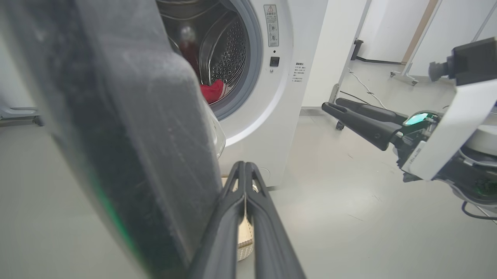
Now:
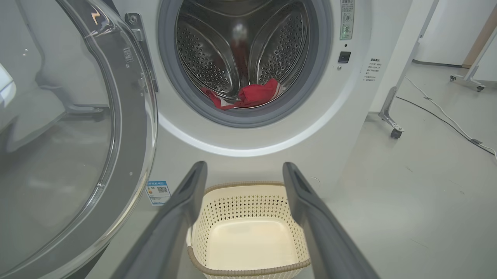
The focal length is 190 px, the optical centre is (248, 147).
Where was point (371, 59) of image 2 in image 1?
[296, 63]
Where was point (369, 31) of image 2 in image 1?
[292, 40]
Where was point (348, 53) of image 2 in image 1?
[277, 58]
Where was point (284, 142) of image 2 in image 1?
[231, 137]
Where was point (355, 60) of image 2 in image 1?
[284, 64]
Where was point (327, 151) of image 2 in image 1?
[270, 144]
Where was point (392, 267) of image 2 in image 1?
[332, 239]
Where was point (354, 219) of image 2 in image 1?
[302, 202]
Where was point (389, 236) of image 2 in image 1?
[331, 214]
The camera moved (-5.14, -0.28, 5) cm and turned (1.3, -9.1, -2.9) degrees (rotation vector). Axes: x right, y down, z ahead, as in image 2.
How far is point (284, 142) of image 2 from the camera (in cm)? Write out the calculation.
Match in image 1: (231, 137)
Lens distortion: small
Without the rotation = (231, 137) rotated by (-1.3, 9.1, 2.9) degrees = (262, 141)
Disparity in x = 262 - 284 = -22 px
Pixels from centre = 262 - 248 = 14 px
Depth = (focal length · move right - pixels from centre · move ahead) / disparity = (190 · (-5.14) - 14 · 5) / (-22) = (-976.6 - 70) / (-22) = -1046.6 / (-22) = 47.6 cm
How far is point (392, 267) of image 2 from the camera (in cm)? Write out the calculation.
Match in image 1: (332, 239)
Lens distortion: too large to triangulate
Estimated depth ≈ 53.6 cm
